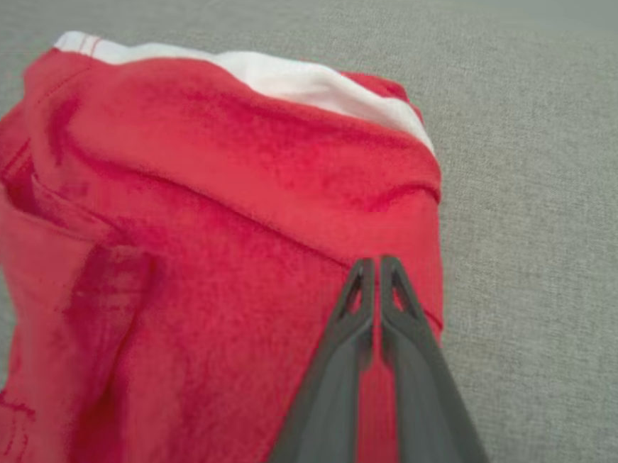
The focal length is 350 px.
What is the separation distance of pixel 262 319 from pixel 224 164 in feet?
0.175

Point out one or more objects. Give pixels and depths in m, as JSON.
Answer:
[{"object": "red cloth", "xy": [194, 233], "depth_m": 0.123}]

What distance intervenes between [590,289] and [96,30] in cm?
31.9

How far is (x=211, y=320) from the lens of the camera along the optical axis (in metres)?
0.117

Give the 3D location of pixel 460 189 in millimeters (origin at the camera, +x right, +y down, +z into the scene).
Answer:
(74, -21, 163)

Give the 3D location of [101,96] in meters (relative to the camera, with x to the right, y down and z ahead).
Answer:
(-0.073, -0.048, 0.134)

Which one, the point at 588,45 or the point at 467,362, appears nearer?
the point at 467,362

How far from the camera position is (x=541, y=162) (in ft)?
0.546

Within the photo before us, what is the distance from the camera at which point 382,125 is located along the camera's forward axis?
126 mm

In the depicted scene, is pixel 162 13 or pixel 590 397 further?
pixel 162 13

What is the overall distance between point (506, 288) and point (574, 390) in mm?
47

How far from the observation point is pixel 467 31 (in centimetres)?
22.2

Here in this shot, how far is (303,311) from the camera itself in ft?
0.366

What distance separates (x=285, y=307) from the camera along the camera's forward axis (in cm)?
11.3

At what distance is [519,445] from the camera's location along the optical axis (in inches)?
4.64

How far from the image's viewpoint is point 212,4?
249mm

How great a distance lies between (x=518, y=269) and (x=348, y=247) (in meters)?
0.086

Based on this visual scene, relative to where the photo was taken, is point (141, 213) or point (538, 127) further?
point (538, 127)
